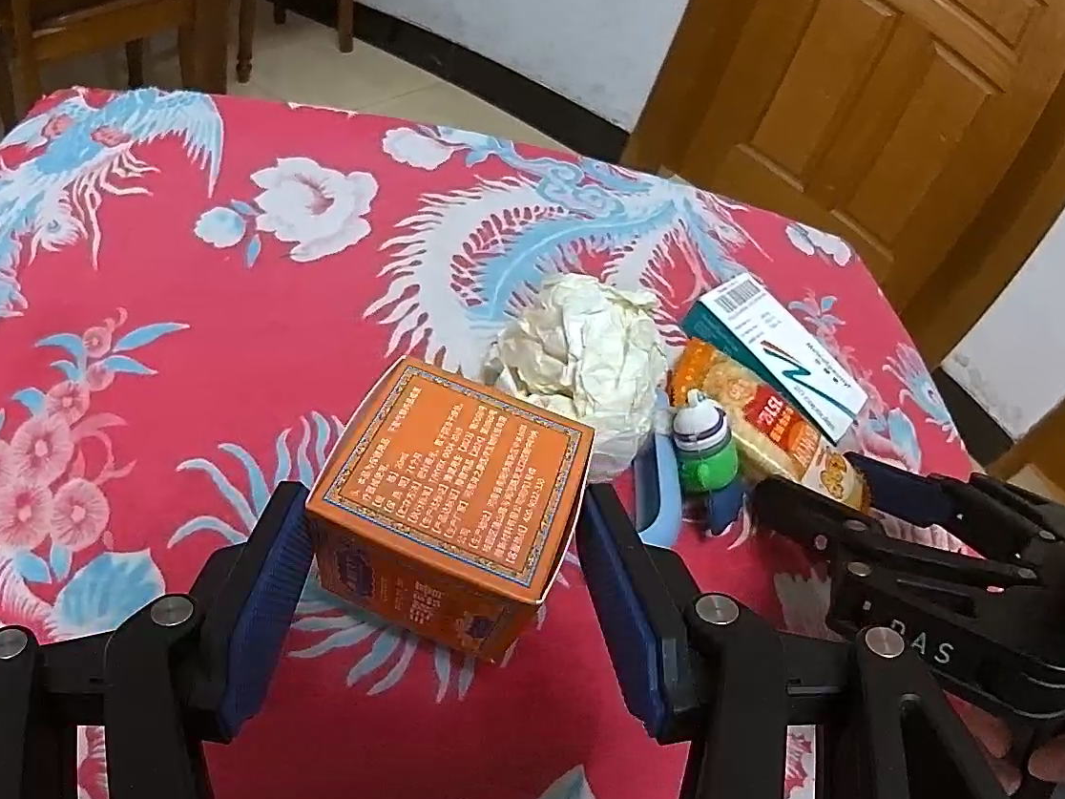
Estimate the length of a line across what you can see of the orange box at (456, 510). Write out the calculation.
Physical size ≈ 4.9 cm
Opposite edges: (329, 457), (563, 555)
Size in the image = sqrt((563 - 329)^2 + (555 - 457)^2) = 254 px
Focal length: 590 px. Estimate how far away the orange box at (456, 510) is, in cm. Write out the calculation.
Depth = focal length * physical size / size in the image = 590 * 4.9 / 254 = 11.4 cm
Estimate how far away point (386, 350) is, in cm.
20.8
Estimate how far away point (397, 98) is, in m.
1.499
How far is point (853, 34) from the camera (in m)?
1.028
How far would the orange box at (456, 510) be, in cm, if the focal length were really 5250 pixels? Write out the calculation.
Depth = focal length * physical size / size in the image = 5250 * 4.9 / 254 = 101.3 cm
